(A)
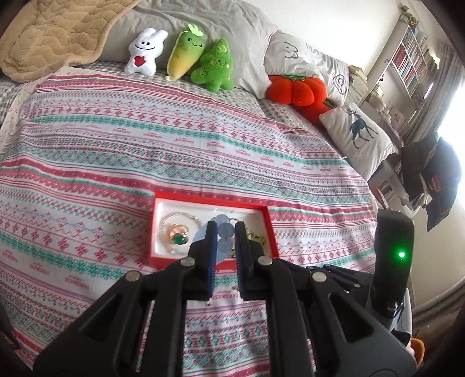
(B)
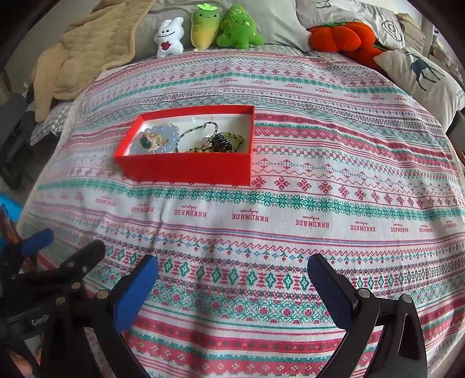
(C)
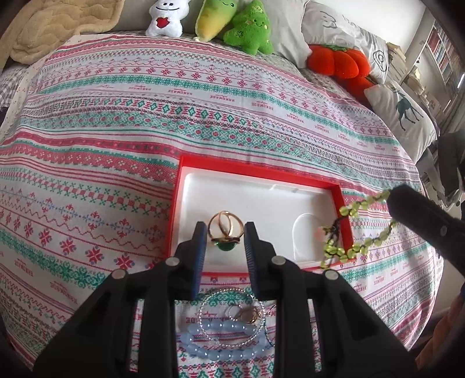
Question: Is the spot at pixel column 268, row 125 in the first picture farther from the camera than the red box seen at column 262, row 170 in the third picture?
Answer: yep

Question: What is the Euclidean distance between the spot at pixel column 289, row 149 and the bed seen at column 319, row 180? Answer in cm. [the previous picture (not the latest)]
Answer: 6 cm

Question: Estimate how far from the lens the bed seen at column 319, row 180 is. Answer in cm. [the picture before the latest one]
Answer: 21 cm

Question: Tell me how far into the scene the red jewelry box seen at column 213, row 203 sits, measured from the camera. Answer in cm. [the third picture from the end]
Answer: 27 cm

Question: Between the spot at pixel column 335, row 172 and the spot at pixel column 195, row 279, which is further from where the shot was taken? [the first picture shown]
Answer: the spot at pixel column 335, row 172

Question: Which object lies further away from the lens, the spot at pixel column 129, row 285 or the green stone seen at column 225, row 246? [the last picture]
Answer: the green stone seen at column 225, row 246

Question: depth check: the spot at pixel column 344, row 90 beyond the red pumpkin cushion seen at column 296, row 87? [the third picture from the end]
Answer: yep

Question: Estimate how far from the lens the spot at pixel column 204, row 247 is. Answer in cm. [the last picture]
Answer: 10 cm

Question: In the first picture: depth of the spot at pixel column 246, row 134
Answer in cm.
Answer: 46 cm

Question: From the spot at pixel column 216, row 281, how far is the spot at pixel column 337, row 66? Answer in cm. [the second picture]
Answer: 54 cm

